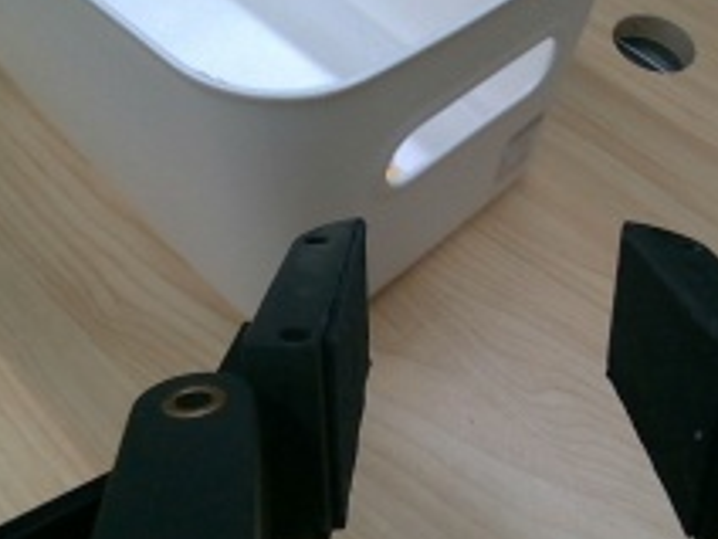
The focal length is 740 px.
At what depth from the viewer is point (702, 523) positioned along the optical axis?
0.251ft

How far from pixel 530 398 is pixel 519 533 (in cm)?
5.4

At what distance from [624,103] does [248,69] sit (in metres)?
0.201

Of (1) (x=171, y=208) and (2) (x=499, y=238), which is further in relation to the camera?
(2) (x=499, y=238)

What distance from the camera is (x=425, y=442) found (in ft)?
0.942

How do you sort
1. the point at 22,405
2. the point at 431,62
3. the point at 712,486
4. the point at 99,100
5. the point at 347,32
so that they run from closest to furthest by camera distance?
the point at 712,486
the point at 431,62
the point at 99,100
the point at 22,405
the point at 347,32

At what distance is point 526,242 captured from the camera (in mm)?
337

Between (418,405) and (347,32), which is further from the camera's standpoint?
(347,32)

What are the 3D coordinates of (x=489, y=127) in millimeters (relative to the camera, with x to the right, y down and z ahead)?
(48, -52, 265)

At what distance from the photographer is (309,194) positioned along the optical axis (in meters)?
0.215

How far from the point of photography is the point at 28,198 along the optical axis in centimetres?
34.2

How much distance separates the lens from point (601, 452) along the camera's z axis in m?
0.286

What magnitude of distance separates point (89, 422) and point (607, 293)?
0.221 m

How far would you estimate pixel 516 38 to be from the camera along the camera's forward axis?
22.7 centimetres

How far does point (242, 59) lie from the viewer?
0.390m

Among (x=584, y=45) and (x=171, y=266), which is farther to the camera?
(x=584, y=45)

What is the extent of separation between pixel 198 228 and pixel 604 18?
29.2 centimetres

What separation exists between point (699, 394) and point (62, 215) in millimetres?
312

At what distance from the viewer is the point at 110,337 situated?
0.307 m

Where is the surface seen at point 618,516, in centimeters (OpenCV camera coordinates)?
(9.9, 9.4, 27.3)

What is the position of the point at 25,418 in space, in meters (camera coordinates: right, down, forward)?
(-0.124, 0.056, 0.289)

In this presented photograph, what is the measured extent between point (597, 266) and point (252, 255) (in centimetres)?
16.7

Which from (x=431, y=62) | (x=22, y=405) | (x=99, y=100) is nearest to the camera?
(x=431, y=62)
